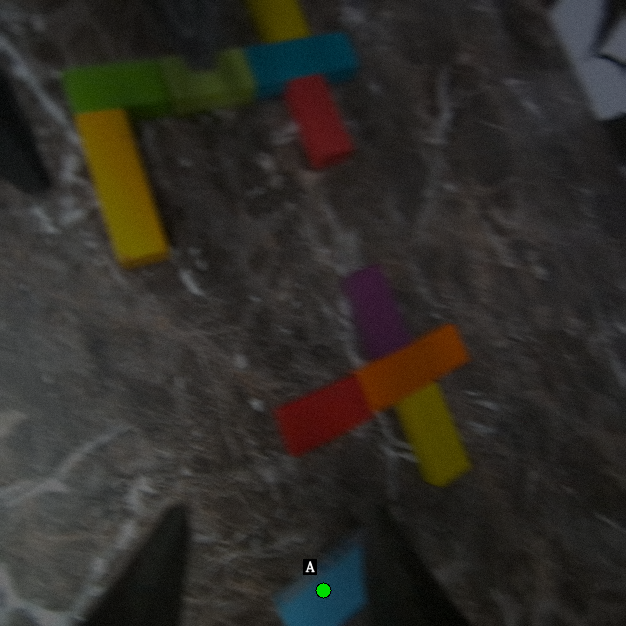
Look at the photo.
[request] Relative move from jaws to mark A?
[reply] Right by 31 mm / down by 138 mm / forward by 58 mm
